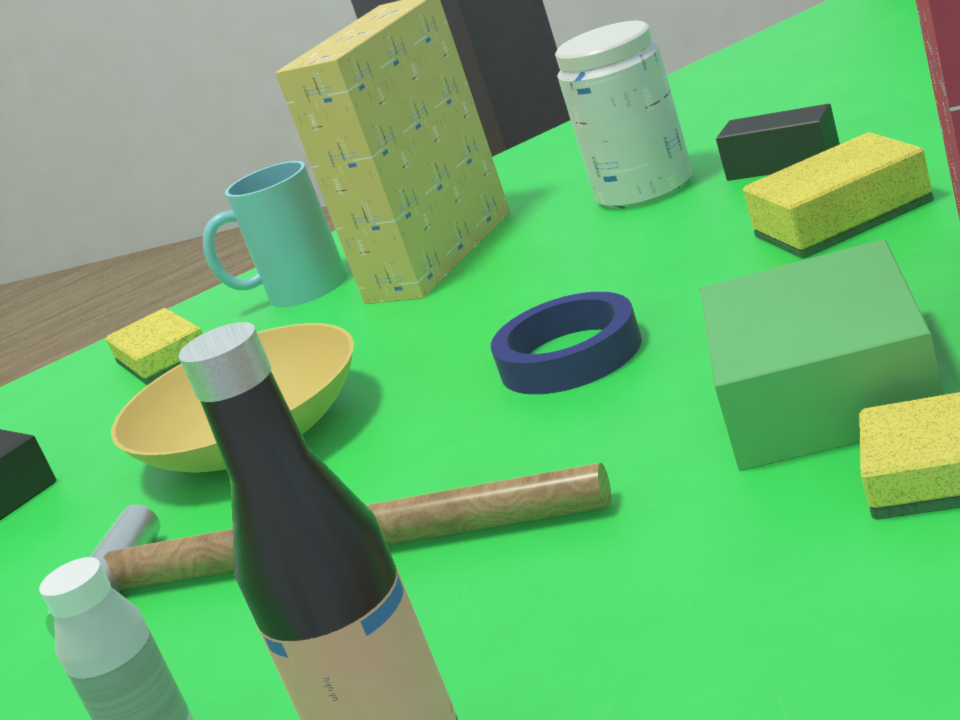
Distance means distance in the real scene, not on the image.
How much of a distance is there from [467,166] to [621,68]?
16.4 cm

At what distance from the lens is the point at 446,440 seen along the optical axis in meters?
0.944

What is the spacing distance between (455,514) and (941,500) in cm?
26.1

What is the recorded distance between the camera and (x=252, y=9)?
3958 mm

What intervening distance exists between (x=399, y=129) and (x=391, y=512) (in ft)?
1.422

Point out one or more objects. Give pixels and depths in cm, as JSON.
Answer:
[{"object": "box", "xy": [775, 140], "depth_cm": 116.9}]

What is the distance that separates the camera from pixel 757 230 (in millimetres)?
1075

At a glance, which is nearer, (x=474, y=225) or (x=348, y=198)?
(x=348, y=198)

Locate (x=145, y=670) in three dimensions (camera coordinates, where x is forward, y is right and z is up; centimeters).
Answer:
(70.2, -16.0, -14.8)

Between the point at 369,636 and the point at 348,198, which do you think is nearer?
the point at 369,636

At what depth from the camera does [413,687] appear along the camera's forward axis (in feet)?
1.924

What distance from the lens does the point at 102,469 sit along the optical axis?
42.58 inches

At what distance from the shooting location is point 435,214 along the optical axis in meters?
1.206

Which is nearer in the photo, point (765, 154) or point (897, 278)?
point (897, 278)

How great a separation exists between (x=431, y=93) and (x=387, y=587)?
0.707 metres

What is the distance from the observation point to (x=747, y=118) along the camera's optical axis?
3.960 ft

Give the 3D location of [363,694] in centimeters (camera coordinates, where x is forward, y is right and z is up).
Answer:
(57.5, -4.6, -13.1)

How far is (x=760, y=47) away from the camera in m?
1.528
